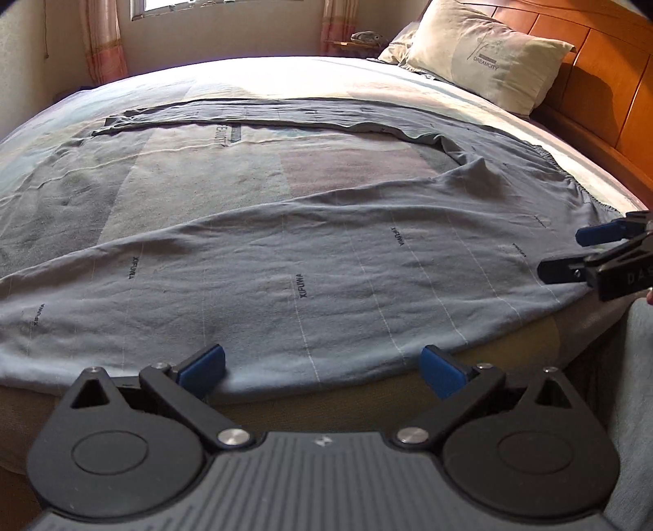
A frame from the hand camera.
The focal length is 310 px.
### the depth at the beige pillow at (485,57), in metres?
Approximately 0.700 m.

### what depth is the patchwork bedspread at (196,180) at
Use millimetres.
Approximately 267 mm.

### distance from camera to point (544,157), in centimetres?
Approximately 41.6 cm.

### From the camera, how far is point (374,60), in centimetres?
Approximately 136.4 cm.

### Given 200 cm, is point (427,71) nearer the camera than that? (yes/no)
Yes.

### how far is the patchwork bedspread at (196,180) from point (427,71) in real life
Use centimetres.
Approximately 119.6 cm.

